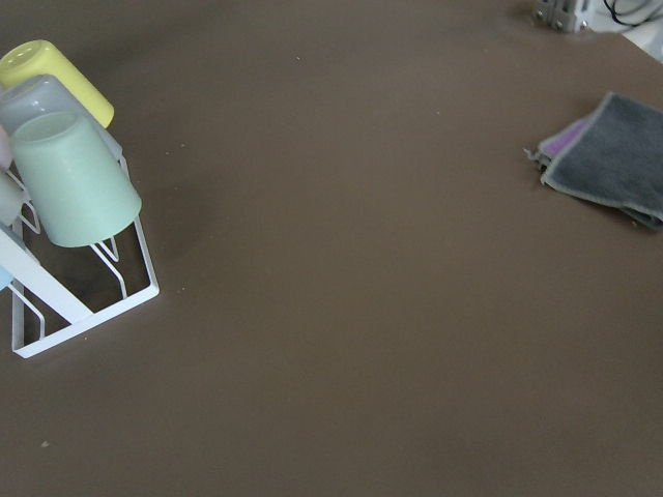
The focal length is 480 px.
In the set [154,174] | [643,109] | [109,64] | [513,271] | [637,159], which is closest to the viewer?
[513,271]

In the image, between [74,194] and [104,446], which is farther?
[104,446]

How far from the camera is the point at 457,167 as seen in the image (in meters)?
0.46

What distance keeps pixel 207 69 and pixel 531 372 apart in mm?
562

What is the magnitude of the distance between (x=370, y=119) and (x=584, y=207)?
237 millimetres

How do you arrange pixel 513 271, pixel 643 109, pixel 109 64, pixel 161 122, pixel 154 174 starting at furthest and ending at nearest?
1. pixel 109 64
2. pixel 161 122
3. pixel 154 174
4. pixel 643 109
5. pixel 513 271

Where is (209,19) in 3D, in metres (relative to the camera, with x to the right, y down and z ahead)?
(-0.194, -0.359, 0.754)

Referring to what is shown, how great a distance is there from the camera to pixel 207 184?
51.9 cm

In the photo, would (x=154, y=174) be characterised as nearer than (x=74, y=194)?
No

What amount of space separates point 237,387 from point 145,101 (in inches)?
17.60

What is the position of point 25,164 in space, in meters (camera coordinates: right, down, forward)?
(-0.211, -0.057, 0.329)

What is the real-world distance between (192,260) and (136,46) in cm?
47.3

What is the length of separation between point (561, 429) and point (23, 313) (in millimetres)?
475

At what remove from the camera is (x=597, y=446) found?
11.72 inches

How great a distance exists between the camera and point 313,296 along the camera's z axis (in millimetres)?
406

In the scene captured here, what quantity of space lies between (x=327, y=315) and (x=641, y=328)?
8.97 inches

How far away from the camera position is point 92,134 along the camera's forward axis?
1.135ft

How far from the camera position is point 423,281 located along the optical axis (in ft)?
1.29

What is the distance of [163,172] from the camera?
0.55 meters

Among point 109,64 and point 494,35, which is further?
point 109,64

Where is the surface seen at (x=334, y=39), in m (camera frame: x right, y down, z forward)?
(0.002, -0.278, 0.642)

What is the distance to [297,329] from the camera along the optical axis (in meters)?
0.39

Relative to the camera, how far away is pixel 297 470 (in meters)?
0.33
